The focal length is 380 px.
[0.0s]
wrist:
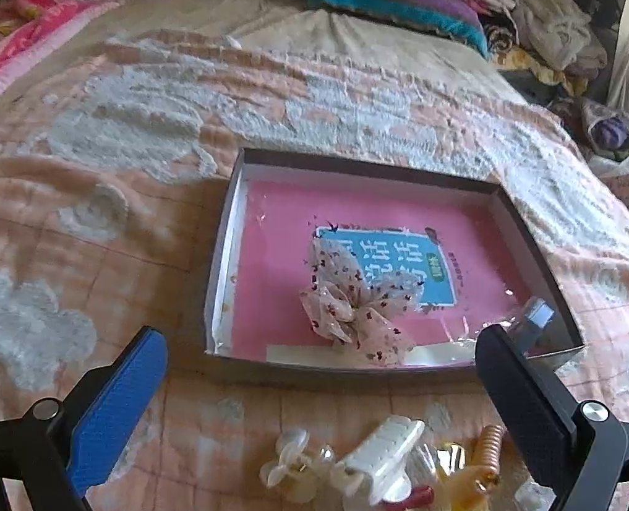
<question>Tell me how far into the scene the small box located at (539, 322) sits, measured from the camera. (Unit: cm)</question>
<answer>26.6</answer>
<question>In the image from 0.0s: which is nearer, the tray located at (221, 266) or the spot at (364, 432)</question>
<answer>spot at (364, 432)</answer>
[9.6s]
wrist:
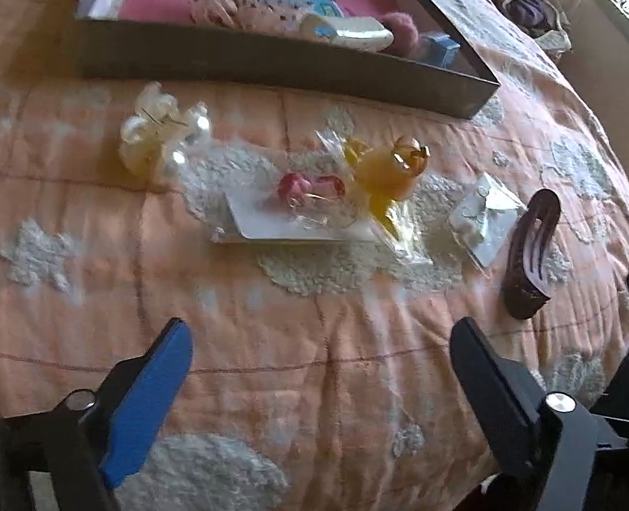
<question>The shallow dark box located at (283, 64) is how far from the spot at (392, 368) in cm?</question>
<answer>17.6</answer>
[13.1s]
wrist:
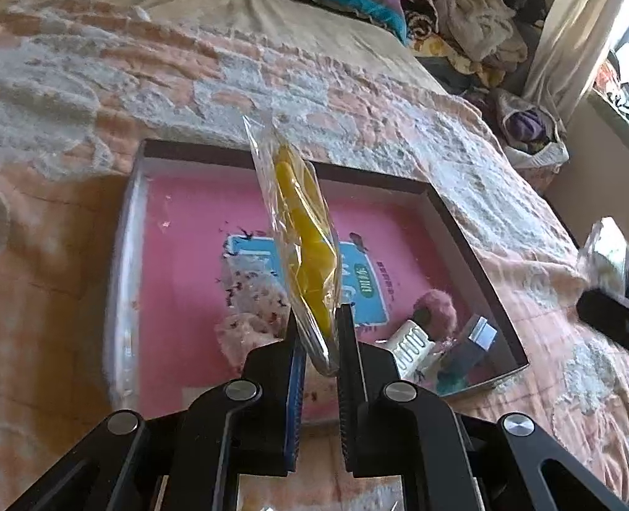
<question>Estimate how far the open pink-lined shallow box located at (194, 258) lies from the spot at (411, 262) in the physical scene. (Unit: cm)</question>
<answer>20.0</answer>
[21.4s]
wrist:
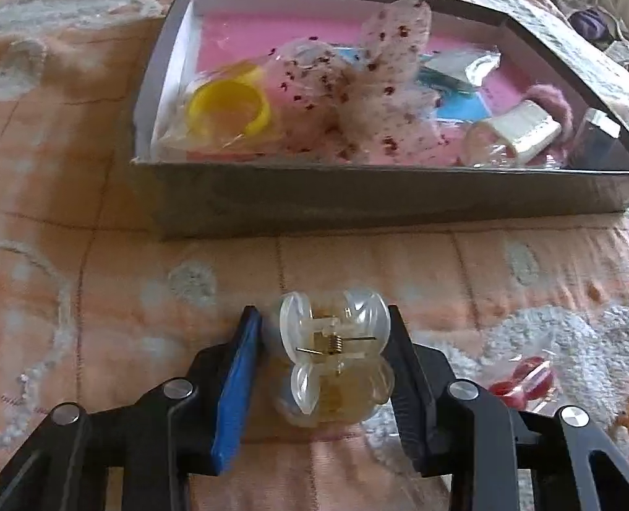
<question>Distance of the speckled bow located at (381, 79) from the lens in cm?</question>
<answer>14.8</answer>
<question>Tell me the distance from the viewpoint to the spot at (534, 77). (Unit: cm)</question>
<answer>27.7</answer>
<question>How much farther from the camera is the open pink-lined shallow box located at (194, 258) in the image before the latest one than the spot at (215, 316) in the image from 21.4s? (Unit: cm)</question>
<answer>14.7</answer>
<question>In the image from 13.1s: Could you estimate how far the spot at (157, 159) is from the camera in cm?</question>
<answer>29.7</answer>
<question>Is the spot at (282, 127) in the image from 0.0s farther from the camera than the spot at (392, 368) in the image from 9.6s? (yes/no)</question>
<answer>Yes.</answer>
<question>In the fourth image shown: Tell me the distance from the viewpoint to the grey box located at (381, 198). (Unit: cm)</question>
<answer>13.8</answer>
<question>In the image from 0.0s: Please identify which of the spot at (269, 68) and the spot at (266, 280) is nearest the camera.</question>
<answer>spot at (266, 280)</answer>
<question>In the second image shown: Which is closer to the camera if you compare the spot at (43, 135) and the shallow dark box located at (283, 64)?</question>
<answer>spot at (43, 135)</answer>
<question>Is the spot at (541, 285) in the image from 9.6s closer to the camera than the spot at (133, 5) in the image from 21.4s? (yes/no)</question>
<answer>Yes.</answer>
